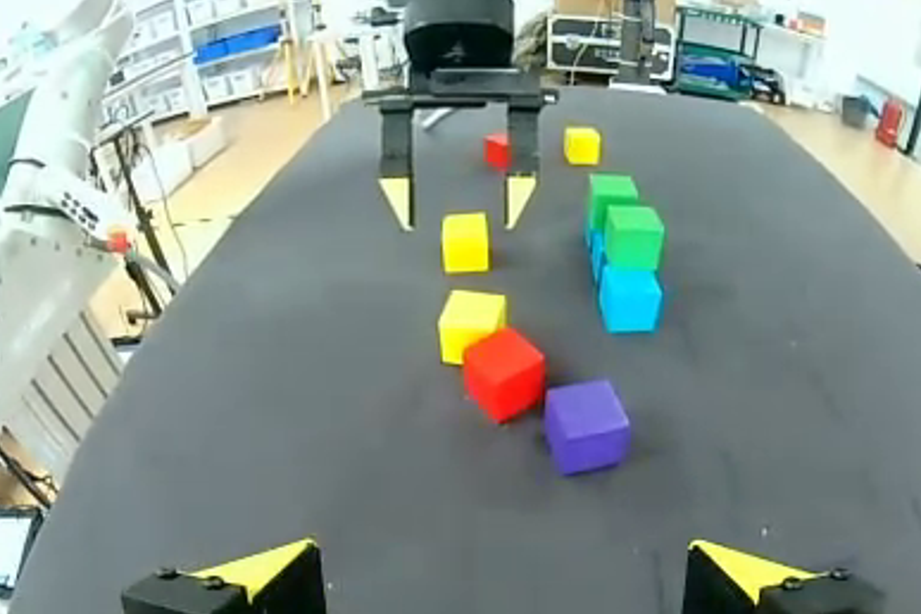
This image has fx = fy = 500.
After spinning the image half a turn, is the blue cube at (631,296) on the right-hand side?

no

Taking image rows numbered from the bottom, is the row of the red cube at (503,365) minus the row of the end yellow cube at (584,141) positive or negative?

negative

Scanning the photo bottom row first and moving up, which gets encountered later, the blue cube at (631,296) or the purple cube at (584,415)?

the blue cube

Pulled directly away from the camera, would the red cube at (503,365) lead the way ahead of the end yellow cube at (584,141)?

no

